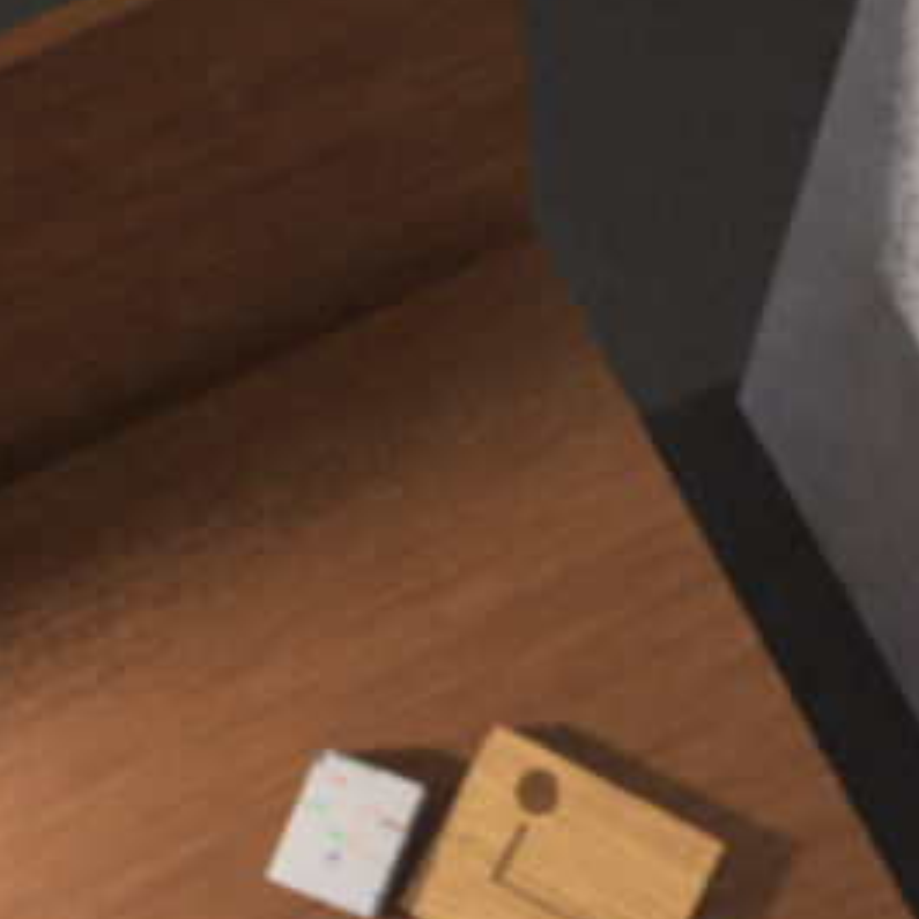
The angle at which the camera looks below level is 71 degrees.
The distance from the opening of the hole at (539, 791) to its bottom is 0.014 m.
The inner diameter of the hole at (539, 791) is 0.036 m.
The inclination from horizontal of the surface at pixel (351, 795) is 0 degrees.
